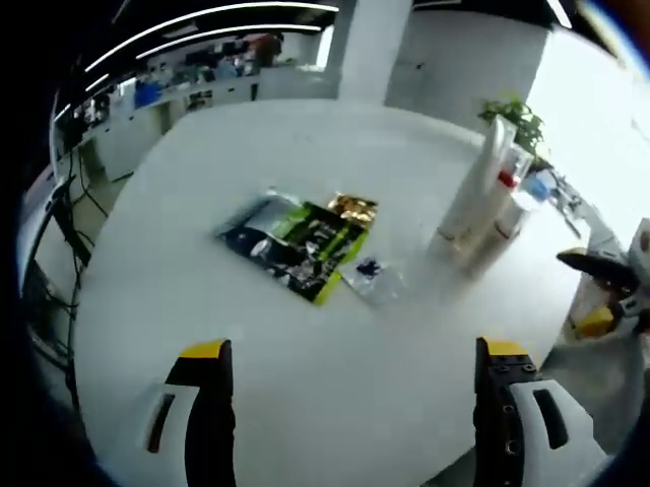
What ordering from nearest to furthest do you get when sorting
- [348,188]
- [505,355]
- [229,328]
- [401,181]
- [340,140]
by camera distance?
[505,355] → [229,328] → [348,188] → [401,181] → [340,140]

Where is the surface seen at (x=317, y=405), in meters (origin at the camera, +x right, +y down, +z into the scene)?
(-0.022, 0.119, 0.133)

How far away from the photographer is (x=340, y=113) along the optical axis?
666 mm

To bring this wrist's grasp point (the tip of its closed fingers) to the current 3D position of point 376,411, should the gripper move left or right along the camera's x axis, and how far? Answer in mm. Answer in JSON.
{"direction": "right", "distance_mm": 27}

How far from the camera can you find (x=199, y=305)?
6.48 inches

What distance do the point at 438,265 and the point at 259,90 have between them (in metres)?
1.17

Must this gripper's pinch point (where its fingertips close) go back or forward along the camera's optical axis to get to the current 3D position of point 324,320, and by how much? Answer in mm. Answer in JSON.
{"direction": "forward", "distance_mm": 59}

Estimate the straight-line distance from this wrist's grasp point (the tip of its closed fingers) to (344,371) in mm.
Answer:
58

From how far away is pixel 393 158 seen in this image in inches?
17.44

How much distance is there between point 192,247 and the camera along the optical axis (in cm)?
20.4

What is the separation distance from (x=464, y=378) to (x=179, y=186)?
0.47 m

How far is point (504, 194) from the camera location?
0.20m

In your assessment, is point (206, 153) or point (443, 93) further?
point (443, 93)

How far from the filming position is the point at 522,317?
8.42 inches

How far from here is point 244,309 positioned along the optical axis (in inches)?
6.85

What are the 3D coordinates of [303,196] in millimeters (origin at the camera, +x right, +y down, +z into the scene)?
(-60, -75, 295)

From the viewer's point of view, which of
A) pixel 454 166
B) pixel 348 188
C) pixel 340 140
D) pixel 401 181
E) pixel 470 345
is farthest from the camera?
pixel 454 166

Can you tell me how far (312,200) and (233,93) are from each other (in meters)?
2.06

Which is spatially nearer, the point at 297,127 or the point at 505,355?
the point at 505,355

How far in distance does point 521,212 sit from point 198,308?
33.2cm

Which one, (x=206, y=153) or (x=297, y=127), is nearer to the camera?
(x=206, y=153)

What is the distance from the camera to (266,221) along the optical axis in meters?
0.25

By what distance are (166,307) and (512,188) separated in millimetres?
395

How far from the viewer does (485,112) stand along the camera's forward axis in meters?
0.67

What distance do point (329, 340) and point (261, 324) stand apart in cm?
6.1

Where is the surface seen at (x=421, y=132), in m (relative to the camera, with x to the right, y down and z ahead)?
(0.290, -0.446, 0.697)

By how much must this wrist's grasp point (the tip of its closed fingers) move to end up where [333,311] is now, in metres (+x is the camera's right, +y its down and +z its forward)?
(-0.008, 0.006, 0.066)
